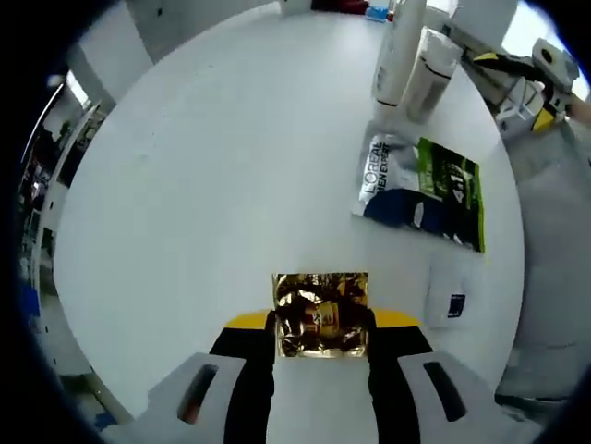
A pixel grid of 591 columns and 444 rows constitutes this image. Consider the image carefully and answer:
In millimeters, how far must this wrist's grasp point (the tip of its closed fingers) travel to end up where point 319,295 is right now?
8

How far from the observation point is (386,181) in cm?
17.1

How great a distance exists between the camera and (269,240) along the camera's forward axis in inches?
6.36

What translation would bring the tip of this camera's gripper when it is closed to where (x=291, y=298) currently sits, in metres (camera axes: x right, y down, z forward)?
(-0.013, -0.003, 0.002)

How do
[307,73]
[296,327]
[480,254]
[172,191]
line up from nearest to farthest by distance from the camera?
[296,327], [480,254], [172,191], [307,73]

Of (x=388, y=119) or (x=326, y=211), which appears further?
(x=388, y=119)

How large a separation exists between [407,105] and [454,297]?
0.224 m

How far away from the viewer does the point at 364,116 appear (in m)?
0.201

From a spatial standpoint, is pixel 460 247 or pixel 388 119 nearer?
pixel 460 247

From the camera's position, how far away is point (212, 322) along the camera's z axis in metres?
0.142

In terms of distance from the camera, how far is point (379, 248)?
15.8 centimetres

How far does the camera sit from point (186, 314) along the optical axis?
143 mm

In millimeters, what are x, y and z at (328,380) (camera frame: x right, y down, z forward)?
(11, 127, 127)

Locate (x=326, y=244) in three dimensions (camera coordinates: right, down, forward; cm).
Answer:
(1.0, 1.3, 16.0)

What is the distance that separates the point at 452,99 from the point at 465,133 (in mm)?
95

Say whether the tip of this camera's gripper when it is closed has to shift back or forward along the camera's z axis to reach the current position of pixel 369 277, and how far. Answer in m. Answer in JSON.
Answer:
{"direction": "forward", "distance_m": 0.027}

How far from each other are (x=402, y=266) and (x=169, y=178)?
26.9 centimetres

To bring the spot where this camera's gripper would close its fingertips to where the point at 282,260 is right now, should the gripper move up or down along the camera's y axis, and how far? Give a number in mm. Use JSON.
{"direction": "up", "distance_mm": 24}

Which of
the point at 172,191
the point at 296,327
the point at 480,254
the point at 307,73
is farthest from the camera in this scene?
the point at 307,73

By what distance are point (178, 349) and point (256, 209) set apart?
0.165m

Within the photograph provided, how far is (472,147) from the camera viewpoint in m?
0.191

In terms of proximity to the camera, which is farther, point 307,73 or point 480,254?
point 307,73

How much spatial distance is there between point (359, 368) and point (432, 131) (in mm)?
274

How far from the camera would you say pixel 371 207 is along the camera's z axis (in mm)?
165

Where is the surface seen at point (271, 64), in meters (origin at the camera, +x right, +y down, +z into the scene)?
(-0.075, -0.289, 0.249)

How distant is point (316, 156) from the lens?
0.184 meters

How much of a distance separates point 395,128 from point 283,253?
18.8 cm
